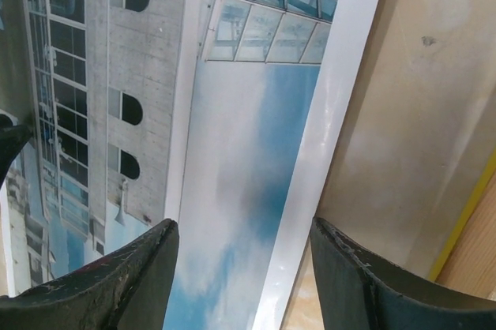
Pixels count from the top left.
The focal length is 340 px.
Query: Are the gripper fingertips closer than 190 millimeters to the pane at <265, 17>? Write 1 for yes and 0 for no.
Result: 1
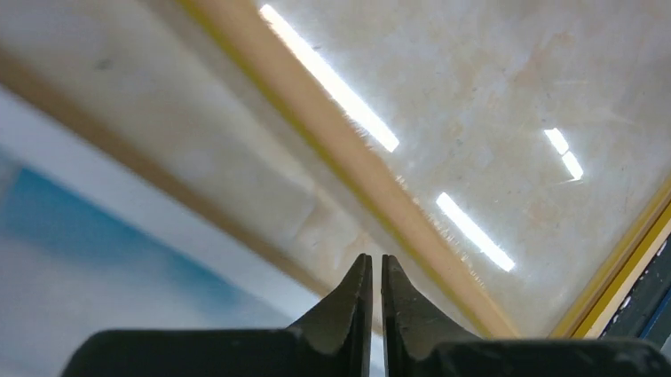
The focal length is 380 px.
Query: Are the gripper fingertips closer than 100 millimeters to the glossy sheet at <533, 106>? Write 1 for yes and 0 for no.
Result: 0
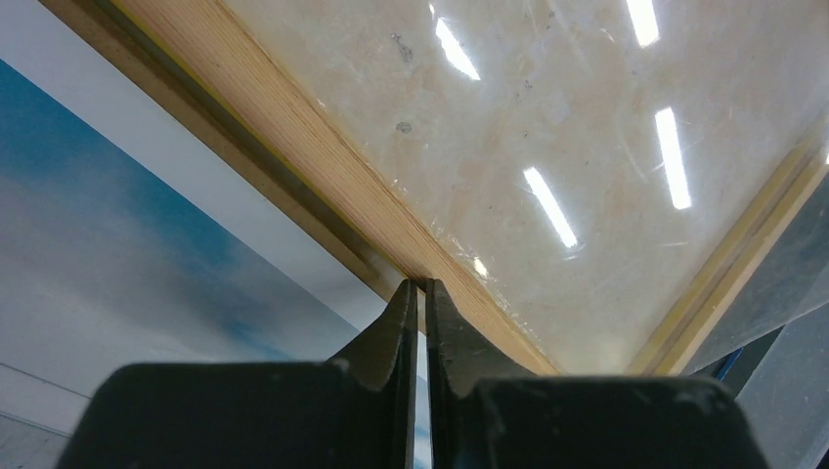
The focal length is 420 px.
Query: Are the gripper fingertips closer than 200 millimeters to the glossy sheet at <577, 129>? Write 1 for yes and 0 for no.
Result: 1
